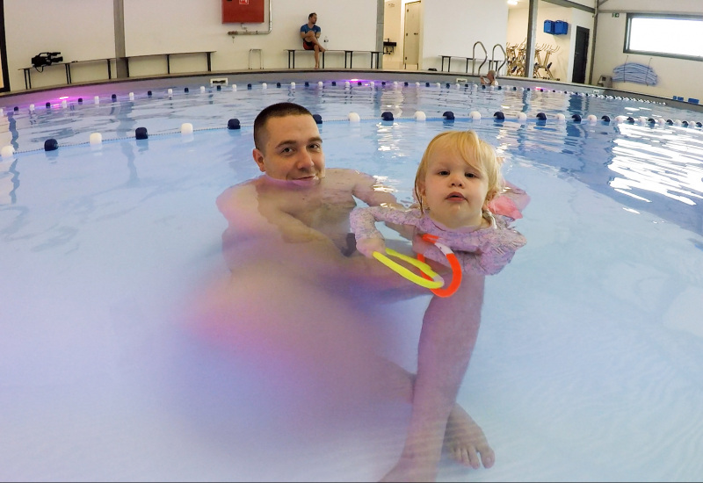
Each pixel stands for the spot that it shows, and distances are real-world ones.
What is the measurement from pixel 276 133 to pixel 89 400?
56.9 inches

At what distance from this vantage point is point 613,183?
4809mm

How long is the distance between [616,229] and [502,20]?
748 inches

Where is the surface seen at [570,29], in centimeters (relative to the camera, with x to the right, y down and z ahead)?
(844, -817, 2286)

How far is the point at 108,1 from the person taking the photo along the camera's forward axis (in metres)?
13.8

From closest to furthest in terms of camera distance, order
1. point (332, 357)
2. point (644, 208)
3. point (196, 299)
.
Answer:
point (332, 357), point (196, 299), point (644, 208)

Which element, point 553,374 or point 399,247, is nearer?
point 553,374

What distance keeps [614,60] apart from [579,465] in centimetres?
2452

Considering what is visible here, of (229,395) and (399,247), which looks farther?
(399,247)

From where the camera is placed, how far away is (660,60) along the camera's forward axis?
20203 millimetres

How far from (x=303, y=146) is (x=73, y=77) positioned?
12.6 m

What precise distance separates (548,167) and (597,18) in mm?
21653

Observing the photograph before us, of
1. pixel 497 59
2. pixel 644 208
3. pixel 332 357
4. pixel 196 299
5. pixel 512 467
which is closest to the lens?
pixel 512 467

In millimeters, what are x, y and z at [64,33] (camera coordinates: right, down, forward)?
(-6265, -4538, 12961)

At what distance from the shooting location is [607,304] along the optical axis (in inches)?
102

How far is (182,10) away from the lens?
15.2m

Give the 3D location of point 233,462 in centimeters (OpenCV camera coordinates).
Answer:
(-31, 57, 153)

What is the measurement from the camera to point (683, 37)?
19672 millimetres

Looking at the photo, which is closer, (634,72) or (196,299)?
(196,299)

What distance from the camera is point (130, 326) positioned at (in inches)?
91.5

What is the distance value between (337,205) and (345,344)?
0.96 metres

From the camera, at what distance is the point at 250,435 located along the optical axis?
5.35 ft

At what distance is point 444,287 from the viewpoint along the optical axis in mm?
2068
